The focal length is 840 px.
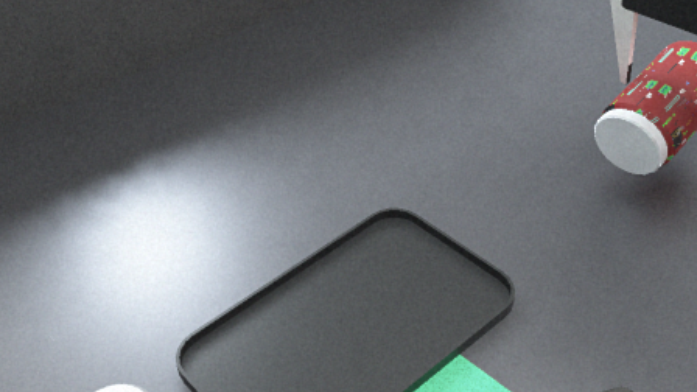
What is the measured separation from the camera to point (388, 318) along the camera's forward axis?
836mm

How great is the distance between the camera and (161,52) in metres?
1.208

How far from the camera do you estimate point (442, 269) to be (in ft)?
2.894

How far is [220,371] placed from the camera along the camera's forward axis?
79.3cm

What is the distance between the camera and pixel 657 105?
903mm

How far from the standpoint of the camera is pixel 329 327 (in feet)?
2.720

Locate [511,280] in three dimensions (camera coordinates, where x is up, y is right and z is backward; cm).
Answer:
(-8.5, 16.2, -85.2)

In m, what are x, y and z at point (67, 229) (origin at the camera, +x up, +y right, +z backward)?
(-0.039, -0.326, -0.955)

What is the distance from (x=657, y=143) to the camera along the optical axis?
2.936 ft

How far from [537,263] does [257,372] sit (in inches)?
12.38

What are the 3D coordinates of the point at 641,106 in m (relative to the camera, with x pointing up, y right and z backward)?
(0.094, 0.308, -0.903)

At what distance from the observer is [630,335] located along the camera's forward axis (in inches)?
32.10

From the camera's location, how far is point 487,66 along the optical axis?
117.3 centimetres
